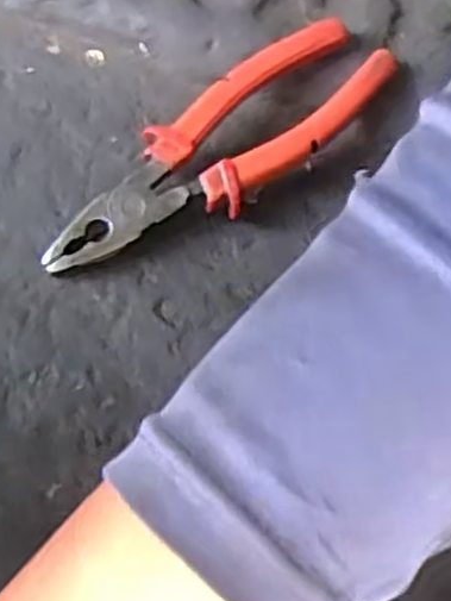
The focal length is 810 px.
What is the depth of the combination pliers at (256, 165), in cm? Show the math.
Edges: (58, 274), (383, 47)
True span across the view: about 18.7 cm
Apparent span = sqrt((383 - 58)^2 + (274 - 47)^2) = 396 px
Distance from the camera = focal length * true span / apparent span = 810 * 18.7 / 396 = 38.2 cm
